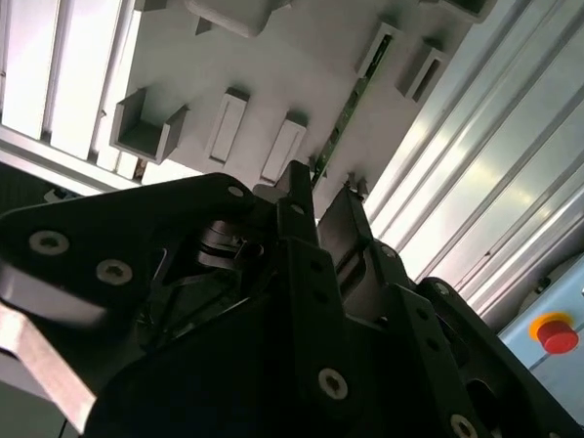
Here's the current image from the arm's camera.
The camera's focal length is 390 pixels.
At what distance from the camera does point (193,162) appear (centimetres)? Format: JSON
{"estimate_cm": 31.6}
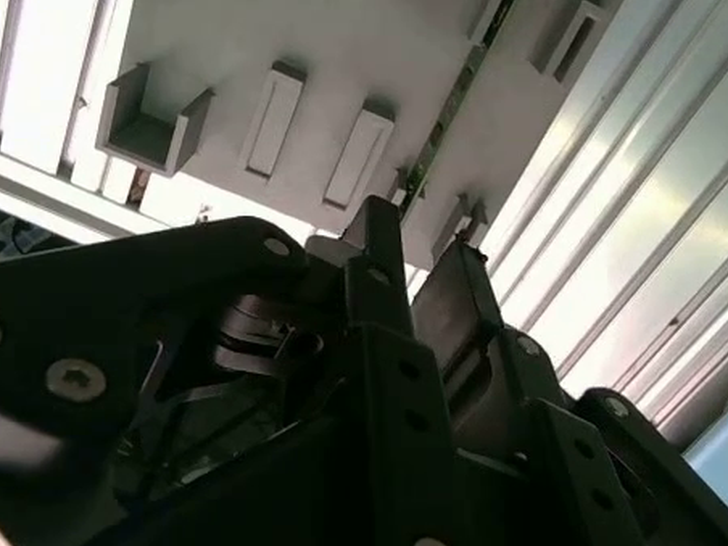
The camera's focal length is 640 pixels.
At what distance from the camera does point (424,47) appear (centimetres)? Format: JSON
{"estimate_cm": 30.3}
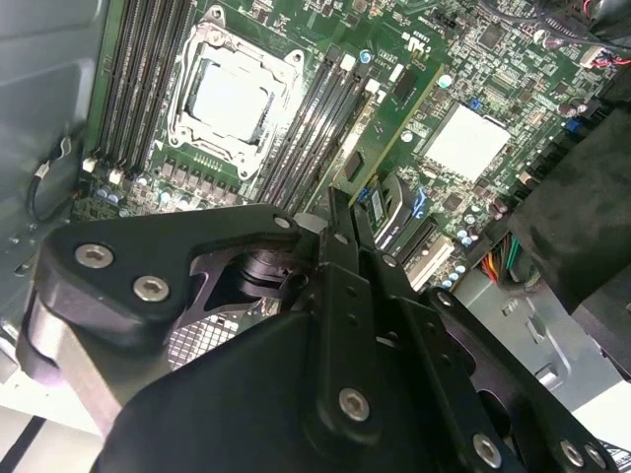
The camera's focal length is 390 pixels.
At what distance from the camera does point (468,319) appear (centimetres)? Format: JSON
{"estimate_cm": 11.4}
